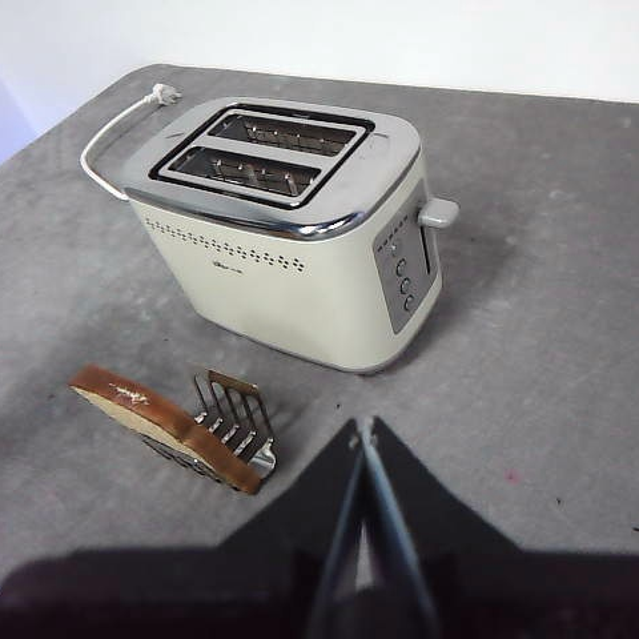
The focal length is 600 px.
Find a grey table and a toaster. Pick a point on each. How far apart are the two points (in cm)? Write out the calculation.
Grey table: at (619, 333), depth ~ 51.3 cm
Toaster: at (294, 238), depth ~ 41.5 cm
Gap in the image plane ~ 27.4 cm
Depth gap = 51.3 - 41.5 = 9.8 cm
Straight-line distance = sqrt(gap in the image plane**2 + depth gap**2) = sqrt(27.4**2 + 9.8**2) = 29.1 cm
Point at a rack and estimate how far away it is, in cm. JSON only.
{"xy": [228, 427], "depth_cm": 52.6}
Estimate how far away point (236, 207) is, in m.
0.44
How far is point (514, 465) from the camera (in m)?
0.45
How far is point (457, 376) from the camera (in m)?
0.52
